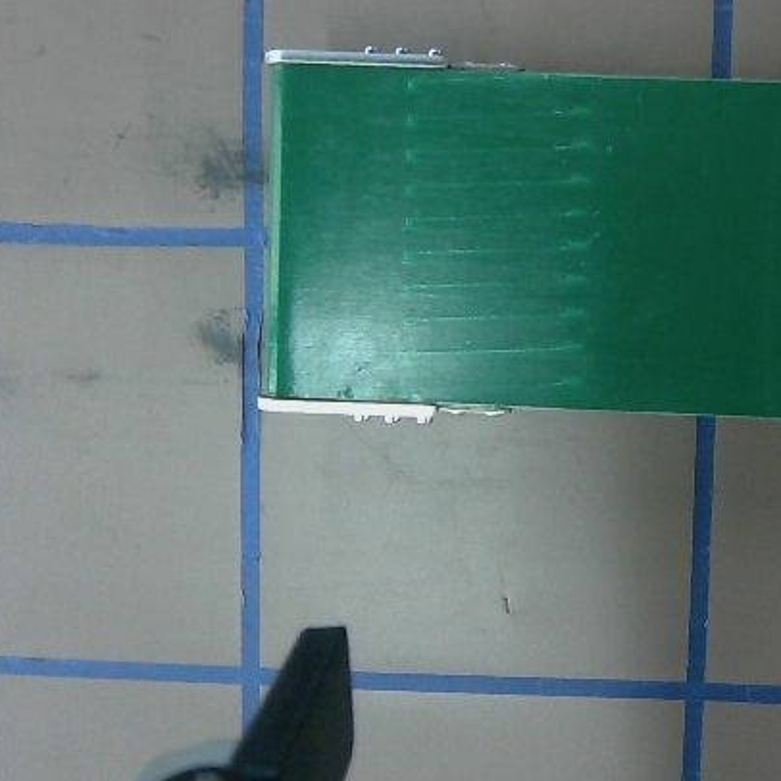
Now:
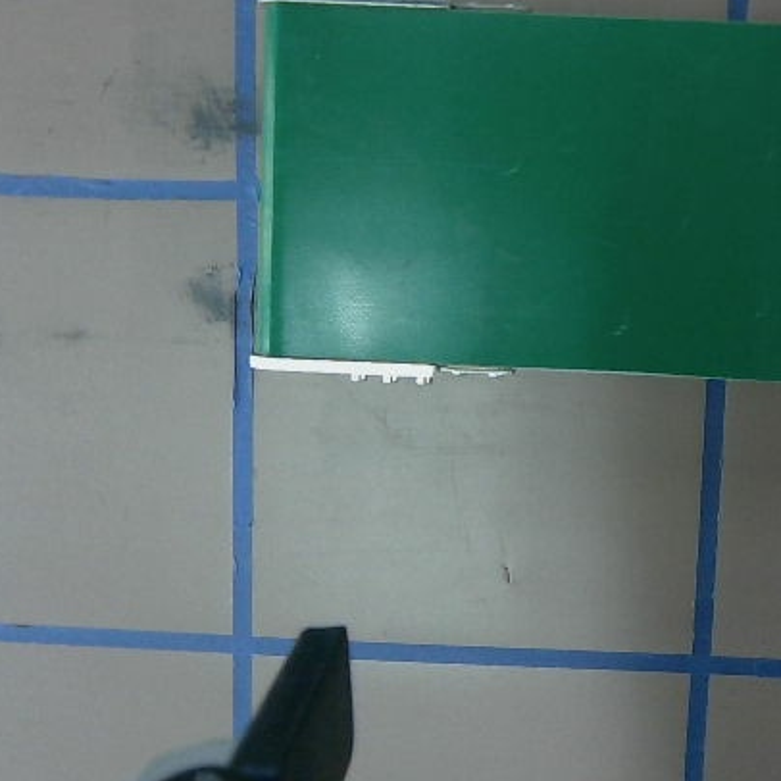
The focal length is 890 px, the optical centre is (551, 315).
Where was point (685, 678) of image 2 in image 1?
[680, 704]
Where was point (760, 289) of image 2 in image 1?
[745, 330]
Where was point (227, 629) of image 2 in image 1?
[235, 661]
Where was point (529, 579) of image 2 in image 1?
[528, 610]
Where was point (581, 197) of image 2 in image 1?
[573, 244]
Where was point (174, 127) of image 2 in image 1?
[184, 178]
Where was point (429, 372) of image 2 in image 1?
[430, 412]
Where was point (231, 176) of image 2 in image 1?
[239, 223]
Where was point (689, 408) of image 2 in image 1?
[680, 442]
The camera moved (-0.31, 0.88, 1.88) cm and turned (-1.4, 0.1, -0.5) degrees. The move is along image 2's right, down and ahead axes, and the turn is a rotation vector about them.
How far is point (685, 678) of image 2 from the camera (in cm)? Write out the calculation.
Same point in image 1: (680, 704)
Lens distortion: small
With the camera's turn undone = (680, 704) rotated by (1.4, -0.1, 0.5) degrees = (674, 679)
Disparity in x = 674 - 685 = -11 px
Pixels from centre = 674 - 551 = 123 px
Depth = (focal length * move right - pixels from centre * move ahead) / disparity = (890 * (-0.31) - 123 * 1.88) / (-11) = (-275.9 - 231.24) / (-11) = -507.14 / (-11) = 46.1 cm
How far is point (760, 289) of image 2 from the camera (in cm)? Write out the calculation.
Same point in image 1: (745, 330)
Lens distortion: small
With the camera's turn undone = (745, 330) rotated by (1.4, -0.1, 0.5) degrees = (743, 310)
Disparity in y = 310 - 289 = 21 px
Pixels from centre = 310 - 315 = -5 px
Depth = (focal length * move down - pixels from centre * move ahead) / disparity = (890 * 0.88 - (-5) * 1.88) / 21 = (783.2 - (-9.4)) / 21 = 792.6 / 21 = 37.7 cm
